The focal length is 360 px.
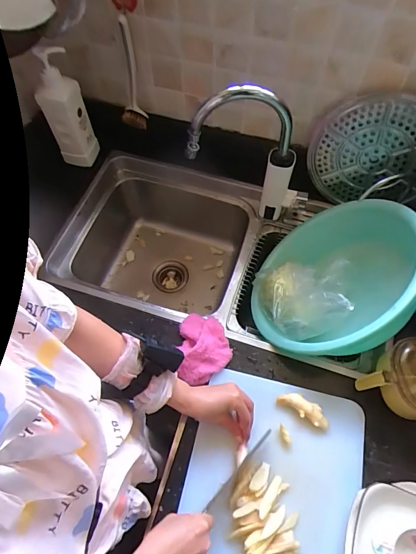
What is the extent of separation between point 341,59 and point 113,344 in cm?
61.2

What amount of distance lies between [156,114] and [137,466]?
0.78 m

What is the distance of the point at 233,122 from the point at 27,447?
77.8 centimetres

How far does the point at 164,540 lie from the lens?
473mm

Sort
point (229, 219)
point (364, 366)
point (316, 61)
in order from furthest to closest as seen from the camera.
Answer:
point (229, 219)
point (364, 366)
point (316, 61)

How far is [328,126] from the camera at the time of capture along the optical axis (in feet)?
2.45

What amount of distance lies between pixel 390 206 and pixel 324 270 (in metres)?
0.18

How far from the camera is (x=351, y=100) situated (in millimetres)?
694

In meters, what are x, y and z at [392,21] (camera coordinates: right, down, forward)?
(0.307, -0.426, 0.592)

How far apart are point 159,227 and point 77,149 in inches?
12.98

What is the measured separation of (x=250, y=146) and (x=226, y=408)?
61.0 cm

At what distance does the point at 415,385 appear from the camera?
2.095ft

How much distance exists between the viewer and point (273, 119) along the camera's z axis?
0.80m

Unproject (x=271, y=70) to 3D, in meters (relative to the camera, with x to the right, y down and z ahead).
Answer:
(0.128, -0.416, 0.718)

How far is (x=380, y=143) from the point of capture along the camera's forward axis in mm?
753

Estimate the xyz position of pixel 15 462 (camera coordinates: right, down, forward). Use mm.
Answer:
(-161, 155, 297)

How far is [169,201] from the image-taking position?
1029 millimetres

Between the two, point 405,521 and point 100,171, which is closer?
point 405,521

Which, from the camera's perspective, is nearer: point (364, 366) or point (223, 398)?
point (223, 398)

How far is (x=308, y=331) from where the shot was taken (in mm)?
688

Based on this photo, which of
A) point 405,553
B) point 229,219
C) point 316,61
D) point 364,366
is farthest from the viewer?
point 229,219

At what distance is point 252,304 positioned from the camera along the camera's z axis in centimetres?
83.9

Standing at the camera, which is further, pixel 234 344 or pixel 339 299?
pixel 234 344
